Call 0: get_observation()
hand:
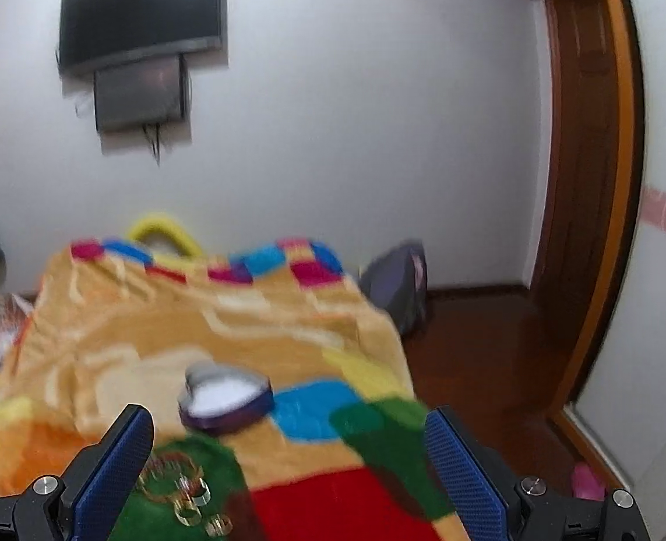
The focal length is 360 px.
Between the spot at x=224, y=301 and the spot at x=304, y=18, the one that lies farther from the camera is the spot at x=304, y=18.
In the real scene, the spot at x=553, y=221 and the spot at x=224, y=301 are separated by 73.2 in, point to point.
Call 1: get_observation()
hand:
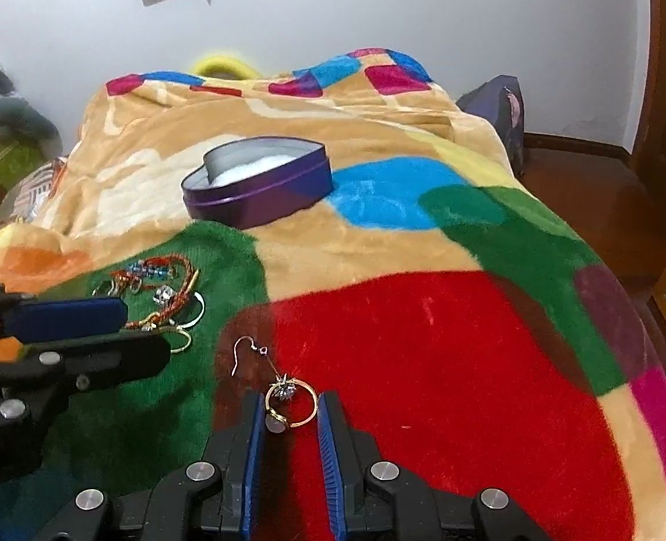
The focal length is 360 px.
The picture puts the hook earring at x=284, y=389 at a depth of 5.1 in.
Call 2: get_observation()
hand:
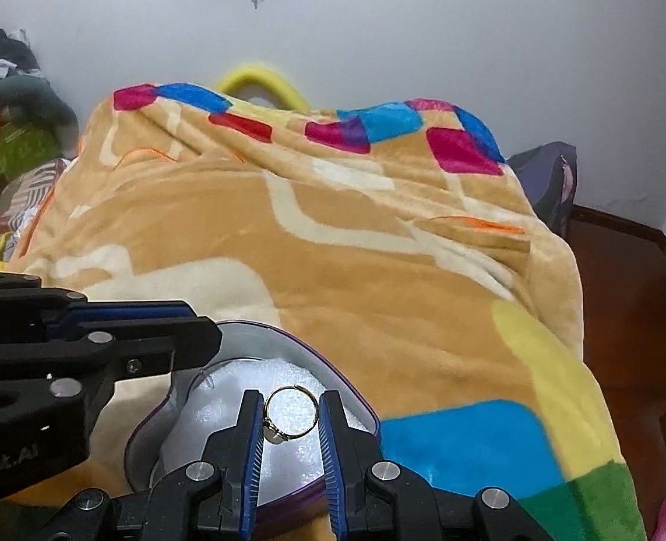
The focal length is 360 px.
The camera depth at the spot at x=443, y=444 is 5.8 in.
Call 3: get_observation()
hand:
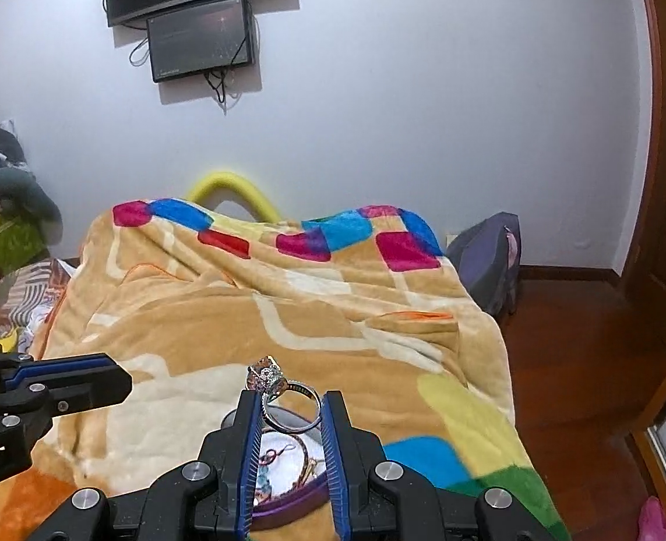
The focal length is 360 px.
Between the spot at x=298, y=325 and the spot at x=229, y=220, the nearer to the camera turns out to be the spot at x=298, y=325.
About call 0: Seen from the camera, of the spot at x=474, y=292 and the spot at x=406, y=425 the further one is the spot at x=474, y=292.
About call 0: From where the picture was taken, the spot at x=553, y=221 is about 69.9 in away.
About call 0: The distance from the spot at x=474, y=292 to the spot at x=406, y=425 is 72.2 in.
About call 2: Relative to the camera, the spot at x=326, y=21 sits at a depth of 40.9 in.
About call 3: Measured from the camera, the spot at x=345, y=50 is 46.6 in away.
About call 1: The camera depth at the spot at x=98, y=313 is 5.2 in.
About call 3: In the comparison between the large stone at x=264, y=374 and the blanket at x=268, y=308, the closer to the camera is the large stone.
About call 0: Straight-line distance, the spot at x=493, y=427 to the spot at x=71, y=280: 52.6 in.
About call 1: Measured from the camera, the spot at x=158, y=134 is 14.2 in away.
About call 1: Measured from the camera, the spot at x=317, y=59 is 50.5 in away.
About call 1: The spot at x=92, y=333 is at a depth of 5.2 in.
